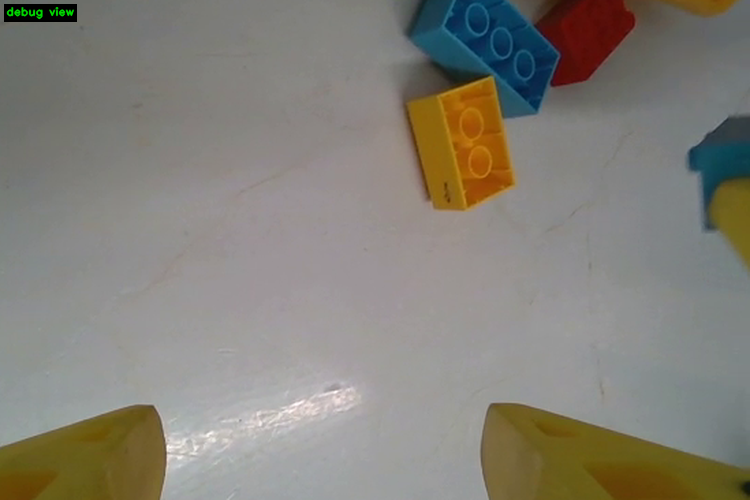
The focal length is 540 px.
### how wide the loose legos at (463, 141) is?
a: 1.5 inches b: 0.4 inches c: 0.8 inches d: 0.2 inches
a

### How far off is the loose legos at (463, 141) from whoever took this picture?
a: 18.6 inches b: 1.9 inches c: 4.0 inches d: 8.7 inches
d

